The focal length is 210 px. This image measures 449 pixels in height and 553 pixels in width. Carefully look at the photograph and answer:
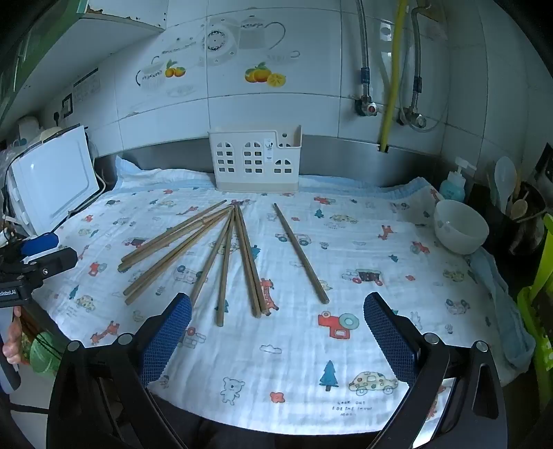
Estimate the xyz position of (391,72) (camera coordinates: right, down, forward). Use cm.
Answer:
(28.5, -40.1, 35.1)

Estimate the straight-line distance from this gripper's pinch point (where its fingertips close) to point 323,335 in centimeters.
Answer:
11.0

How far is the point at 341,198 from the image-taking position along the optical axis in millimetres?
449

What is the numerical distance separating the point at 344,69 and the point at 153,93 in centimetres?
50.6

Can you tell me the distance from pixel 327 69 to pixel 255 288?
49.5cm

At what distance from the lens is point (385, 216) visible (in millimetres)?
386

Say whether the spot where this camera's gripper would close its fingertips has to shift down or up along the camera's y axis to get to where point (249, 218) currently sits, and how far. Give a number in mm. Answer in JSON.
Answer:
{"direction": "up", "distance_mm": 66}

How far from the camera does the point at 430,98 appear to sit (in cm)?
36.4

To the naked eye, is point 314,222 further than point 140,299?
Yes

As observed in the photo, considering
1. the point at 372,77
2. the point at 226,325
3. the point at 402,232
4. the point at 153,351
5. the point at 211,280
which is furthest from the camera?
the point at 372,77

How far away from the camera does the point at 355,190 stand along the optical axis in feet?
1.591

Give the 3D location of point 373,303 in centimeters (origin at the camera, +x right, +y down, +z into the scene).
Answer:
(4.8, 3.4, 9.3)

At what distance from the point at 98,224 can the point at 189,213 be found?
24.9 cm

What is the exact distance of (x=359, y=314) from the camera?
0.218 meters

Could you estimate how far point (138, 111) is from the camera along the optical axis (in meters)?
0.452

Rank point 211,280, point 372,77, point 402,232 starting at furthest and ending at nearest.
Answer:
point 372,77 → point 402,232 → point 211,280

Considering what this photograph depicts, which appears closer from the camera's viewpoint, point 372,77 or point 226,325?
point 226,325

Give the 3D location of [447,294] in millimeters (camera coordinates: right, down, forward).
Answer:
(248, 86, 225)

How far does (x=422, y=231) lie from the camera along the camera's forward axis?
341 mm

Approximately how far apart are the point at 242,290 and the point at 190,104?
493 mm

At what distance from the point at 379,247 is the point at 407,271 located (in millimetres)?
63

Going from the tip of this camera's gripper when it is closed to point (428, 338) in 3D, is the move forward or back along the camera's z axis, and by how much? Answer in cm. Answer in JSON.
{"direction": "back", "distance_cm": 7.0}

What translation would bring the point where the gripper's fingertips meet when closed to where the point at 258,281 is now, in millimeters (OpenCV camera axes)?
(-23, 21, 127)

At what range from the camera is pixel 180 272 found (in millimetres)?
270

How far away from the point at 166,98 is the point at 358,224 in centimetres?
57.6

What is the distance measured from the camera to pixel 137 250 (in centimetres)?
30.1

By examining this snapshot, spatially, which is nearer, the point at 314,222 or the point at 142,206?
the point at 314,222
